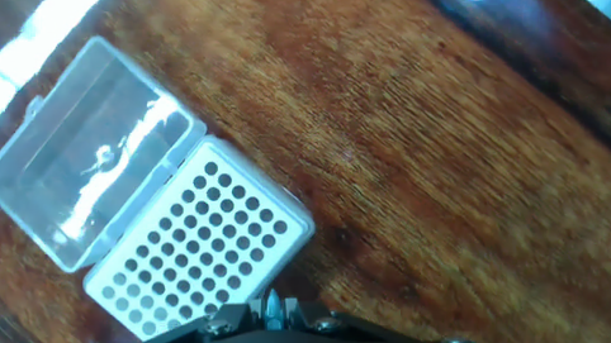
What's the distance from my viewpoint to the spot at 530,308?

~38.3 centimetres.

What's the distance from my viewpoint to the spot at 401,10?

~37.3 centimetres.

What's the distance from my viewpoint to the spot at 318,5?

~37.5 centimetres.

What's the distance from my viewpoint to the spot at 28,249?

~39.3 centimetres.

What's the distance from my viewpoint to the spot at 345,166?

~38.1 centimetres.

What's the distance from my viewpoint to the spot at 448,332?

~38.6 centimetres.

